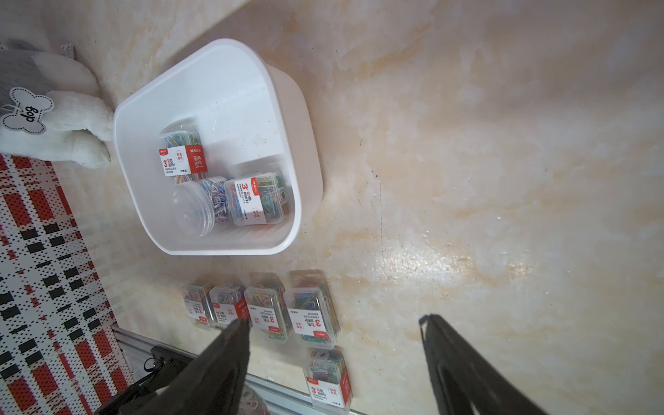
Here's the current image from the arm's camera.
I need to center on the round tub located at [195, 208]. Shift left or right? Relative to my fingers, the round tub located at [195, 208] is on my left.
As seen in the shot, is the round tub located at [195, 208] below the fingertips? No.
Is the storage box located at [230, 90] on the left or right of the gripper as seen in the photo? To line up with the storage box located at [230, 90], the gripper must shift left.
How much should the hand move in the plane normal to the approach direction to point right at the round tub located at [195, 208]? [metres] The in-plane displacement from the gripper axis to the round tub located at [195, 208] amounts to 0.153 m left and 0.029 m down.
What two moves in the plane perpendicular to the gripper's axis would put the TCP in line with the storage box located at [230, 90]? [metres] The sideways and vertical offset from the gripper's axis to the storage box located at [230, 90] is 0.115 m left and 0.079 m up.
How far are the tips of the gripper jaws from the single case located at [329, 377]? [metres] Measured from the fingertips, the single case located at [329, 377] is 0.235 m away.
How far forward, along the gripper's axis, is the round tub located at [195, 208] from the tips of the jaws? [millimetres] Measured along the approach axis, the fingertips are short of the round tub located at [195, 208] by 163 mm.
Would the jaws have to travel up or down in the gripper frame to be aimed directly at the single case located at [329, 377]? To aim directly at the single case located at [329, 377], the end effector must shift, in its own frame, down.
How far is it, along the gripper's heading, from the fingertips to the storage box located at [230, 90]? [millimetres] Along where the gripper points, the separation between its tips and the storage box located at [230, 90] is 215 mm.
